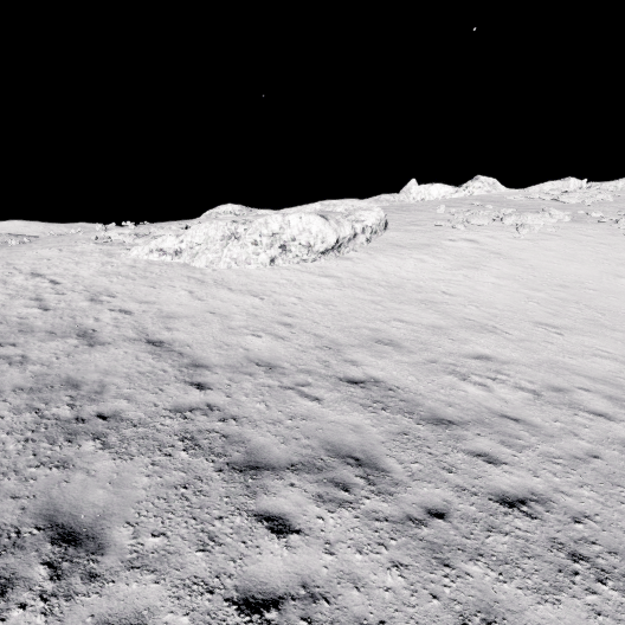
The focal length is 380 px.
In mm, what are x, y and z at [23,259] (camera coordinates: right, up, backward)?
(-16067, 2893, -20472)

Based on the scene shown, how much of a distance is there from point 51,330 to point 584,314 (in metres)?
18.8

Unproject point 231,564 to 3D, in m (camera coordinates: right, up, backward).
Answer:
(-0.92, -2.85, -4.10)

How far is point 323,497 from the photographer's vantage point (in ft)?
17.4

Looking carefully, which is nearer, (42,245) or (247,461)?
(247,461)

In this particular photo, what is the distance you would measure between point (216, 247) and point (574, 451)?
54.9 feet

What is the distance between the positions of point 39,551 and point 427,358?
31.3 feet

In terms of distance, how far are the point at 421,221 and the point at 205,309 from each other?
18712mm

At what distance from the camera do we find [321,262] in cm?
2021

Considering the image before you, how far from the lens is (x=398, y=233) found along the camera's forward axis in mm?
24680

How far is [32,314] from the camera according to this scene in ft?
40.5

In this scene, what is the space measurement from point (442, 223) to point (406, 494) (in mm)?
23317

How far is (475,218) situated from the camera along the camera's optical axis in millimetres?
26305

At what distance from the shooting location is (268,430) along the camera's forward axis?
6.83m

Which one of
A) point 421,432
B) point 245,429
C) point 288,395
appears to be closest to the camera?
point 245,429

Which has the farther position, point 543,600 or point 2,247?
point 2,247

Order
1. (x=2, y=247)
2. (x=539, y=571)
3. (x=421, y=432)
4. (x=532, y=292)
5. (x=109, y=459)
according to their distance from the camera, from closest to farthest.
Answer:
(x=539, y=571), (x=109, y=459), (x=421, y=432), (x=532, y=292), (x=2, y=247)

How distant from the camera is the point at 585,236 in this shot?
79.5 ft

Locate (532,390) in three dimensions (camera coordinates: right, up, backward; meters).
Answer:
(5.50, -1.97, -9.69)

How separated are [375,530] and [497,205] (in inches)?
1310

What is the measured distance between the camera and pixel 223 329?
11.9 metres

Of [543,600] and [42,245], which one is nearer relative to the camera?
[543,600]

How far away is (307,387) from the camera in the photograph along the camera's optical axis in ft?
28.3
